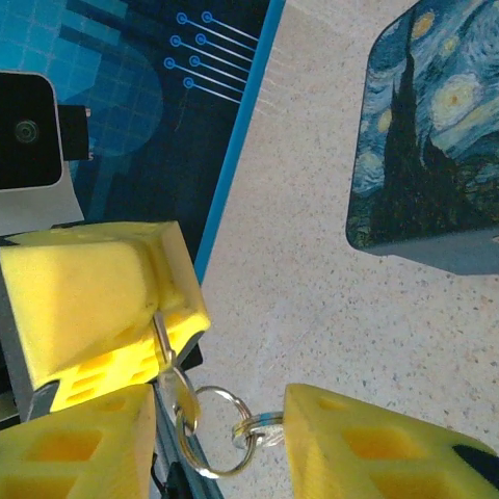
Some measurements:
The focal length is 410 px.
**Question:** What lateral correction lines the TCP up with the box located at (445, 136)?
**Answer:** 10 cm right

**Question:** State the up/down offset of the box located at (445, 136) from the gripper's pointing line in the gripper's frame.
**Answer:** 4 cm up

**Question:** The box located at (445, 136) — how far ahead of the fingertips along the approach axis?
**Answer:** About 11 cm

